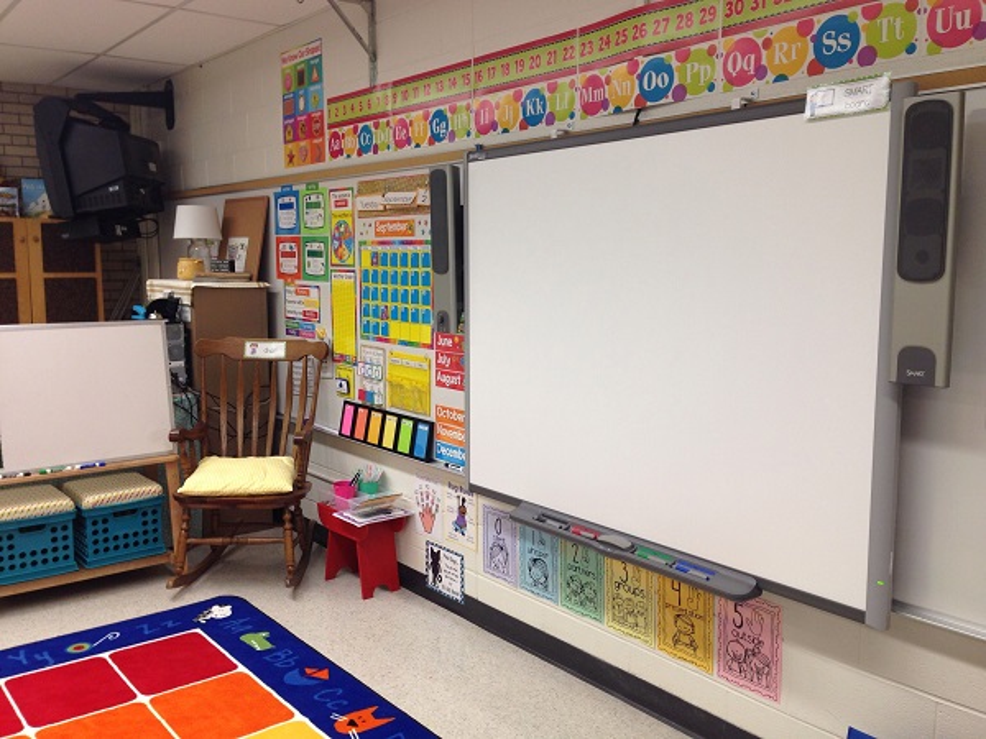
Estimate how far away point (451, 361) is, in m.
3.365
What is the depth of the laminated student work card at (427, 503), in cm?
362.1
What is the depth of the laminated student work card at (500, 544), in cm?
326.0
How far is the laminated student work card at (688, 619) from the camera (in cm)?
259.4
